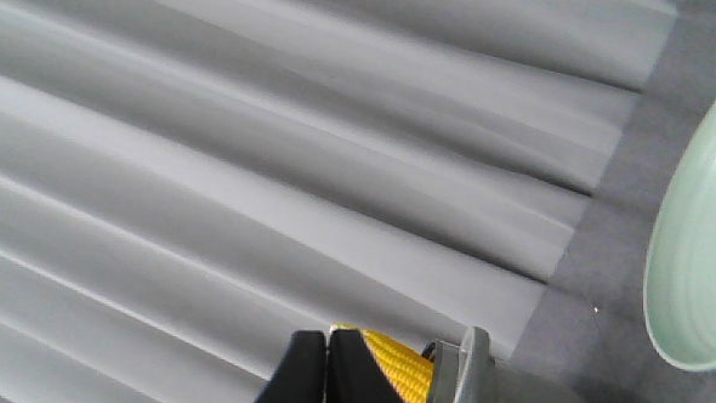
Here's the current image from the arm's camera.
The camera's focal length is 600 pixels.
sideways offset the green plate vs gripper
That's 22.5cm to the right.
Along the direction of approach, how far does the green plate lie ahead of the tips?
Looks like 24.0cm.
